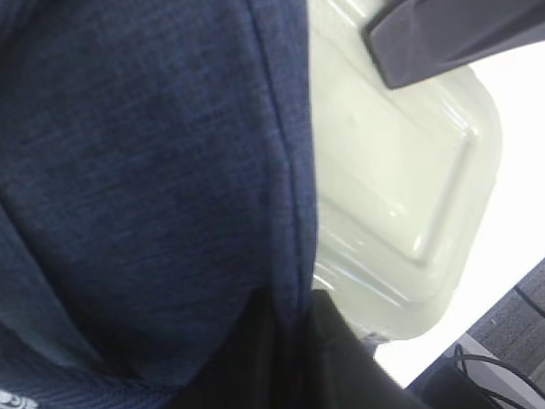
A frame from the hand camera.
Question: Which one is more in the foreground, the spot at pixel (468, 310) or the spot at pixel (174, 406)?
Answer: the spot at pixel (174, 406)

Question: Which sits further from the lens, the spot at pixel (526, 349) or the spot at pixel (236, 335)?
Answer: the spot at pixel (526, 349)

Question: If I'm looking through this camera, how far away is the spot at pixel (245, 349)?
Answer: 8.9 cm

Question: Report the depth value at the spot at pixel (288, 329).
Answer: 10.1 cm

